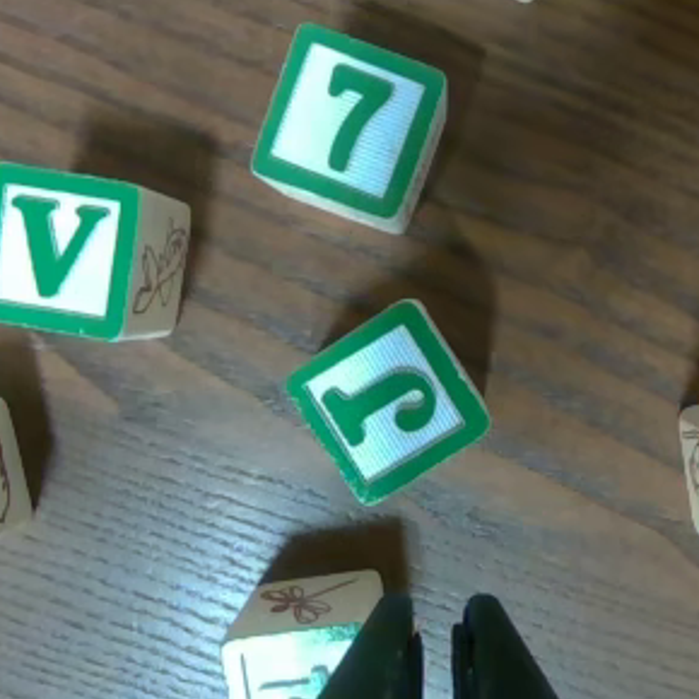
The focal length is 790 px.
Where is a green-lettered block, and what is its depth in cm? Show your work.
Position in the image: (386, 396)
Endpoints: (324, 444), (455, 359)
Span in pixels = √((455 - 324)² + (444 - 359)²) = 156 px
Physical span ≈ 3.0 cm
Depth = focal length × physical span / span in pixels = 790 × 3.0 / 156 = 15.2 cm
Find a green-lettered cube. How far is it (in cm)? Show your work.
Position in the image: (85, 237)
Endpoints: (68, 334), (94, 180)
Span in pixels = √((94 - 68)² + (334 - 180)²) = 156 px
Physical span ≈ 3.0 cm
Depth = focal length × physical span / span in pixels = 790 × 3.0 / 156 = 15.2 cm
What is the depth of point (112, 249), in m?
0.148
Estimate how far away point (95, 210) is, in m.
0.148
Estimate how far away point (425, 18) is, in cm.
17.4
